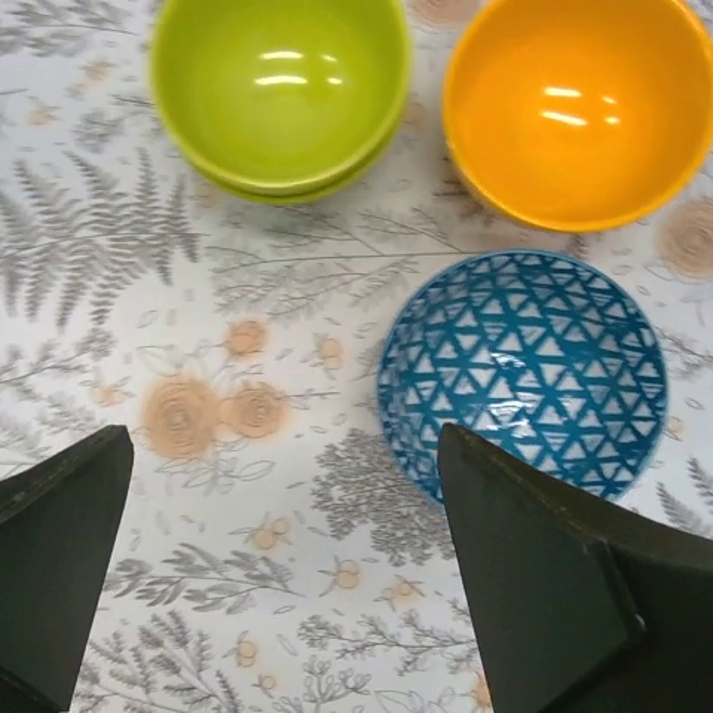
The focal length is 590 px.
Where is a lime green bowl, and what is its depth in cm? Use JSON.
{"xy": [280, 95], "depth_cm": 28.0}
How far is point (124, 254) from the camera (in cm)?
32.0
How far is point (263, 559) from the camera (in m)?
0.308
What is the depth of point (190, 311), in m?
0.315
